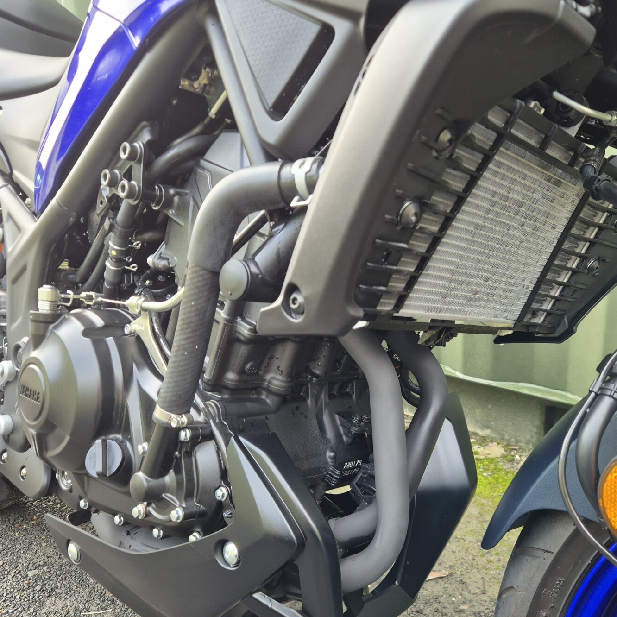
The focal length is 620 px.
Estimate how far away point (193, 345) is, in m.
0.47
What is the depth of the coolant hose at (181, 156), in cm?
68.1
